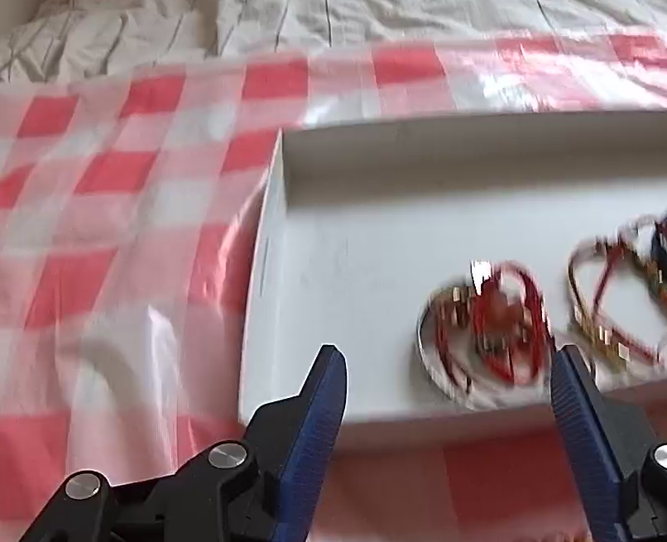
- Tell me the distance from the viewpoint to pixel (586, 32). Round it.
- 0.40 m
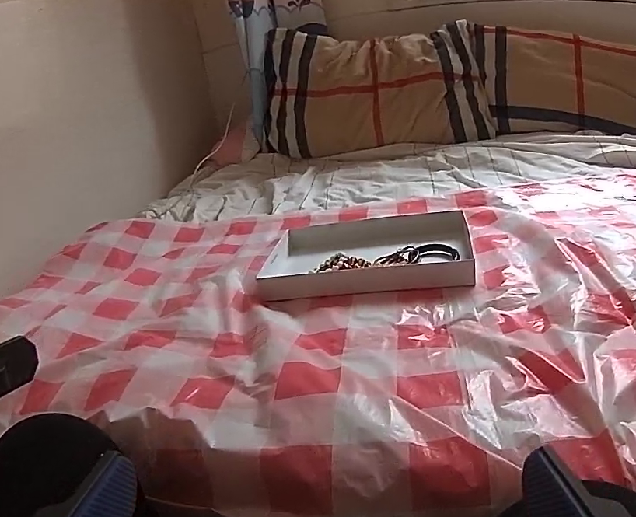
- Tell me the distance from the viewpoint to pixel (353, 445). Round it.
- 0.33 m
